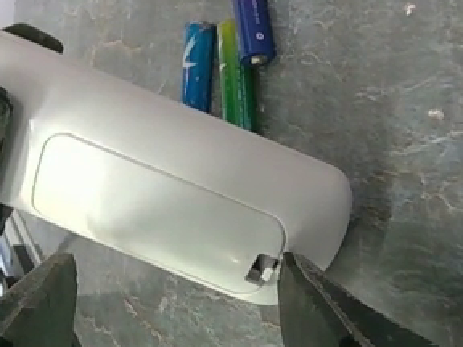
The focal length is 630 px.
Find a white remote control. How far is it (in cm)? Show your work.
Position in the image: (127, 167)
Edges: (33, 214), (93, 69)
Size in pixels = sqrt((93 - 33)**2 + (214 - 69)**2) = 157 px
Actual size ~ 3.9 cm
Distance from the camera = focal length * actual size / size in pixels = 630 * 3.9 / 157 = 15.6 cm
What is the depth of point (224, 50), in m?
0.202
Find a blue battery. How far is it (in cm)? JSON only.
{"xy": [256, 42], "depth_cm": 19.0}
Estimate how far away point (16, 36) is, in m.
0.151
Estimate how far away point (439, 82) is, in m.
0.135
